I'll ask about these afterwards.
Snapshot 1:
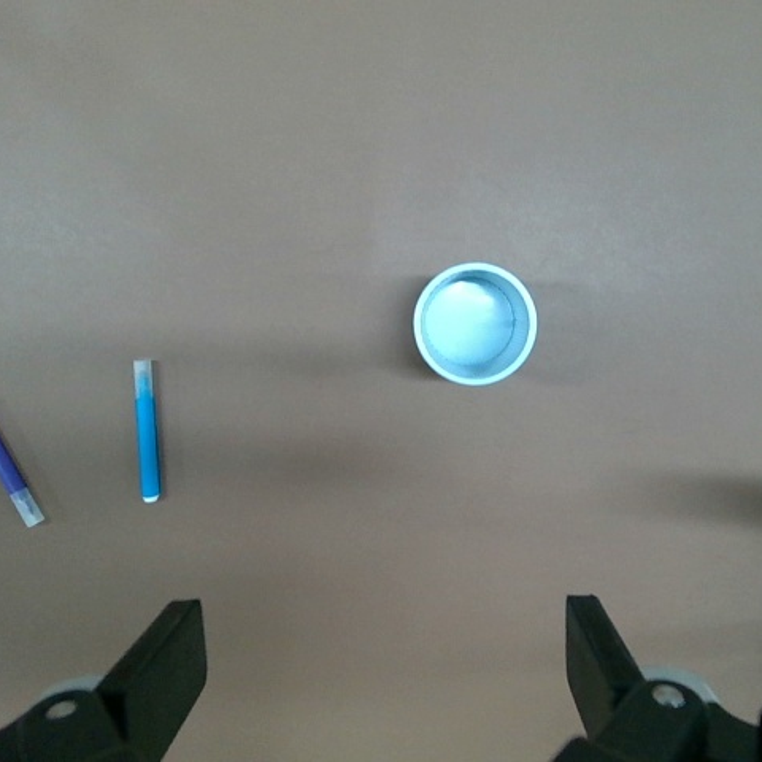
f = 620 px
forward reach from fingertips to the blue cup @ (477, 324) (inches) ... 15.3
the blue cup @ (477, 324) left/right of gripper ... right
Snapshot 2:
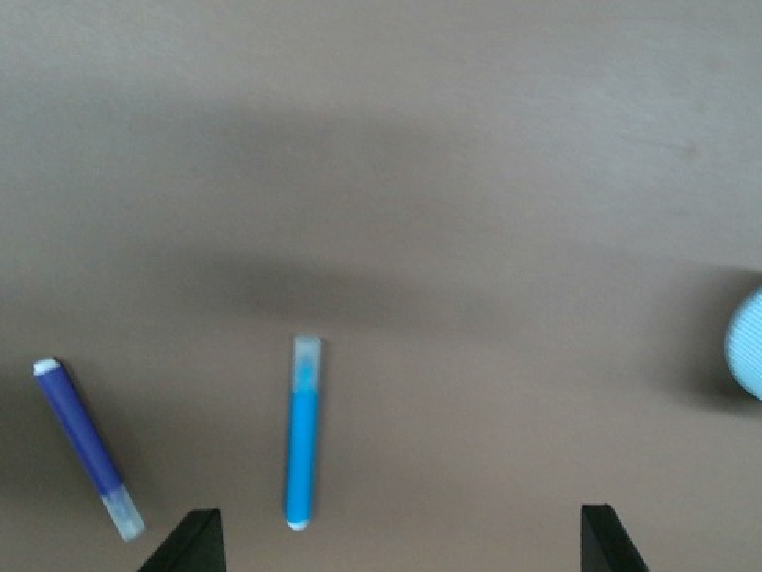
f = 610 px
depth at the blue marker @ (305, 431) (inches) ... 15.0
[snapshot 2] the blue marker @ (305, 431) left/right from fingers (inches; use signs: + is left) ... 2.9
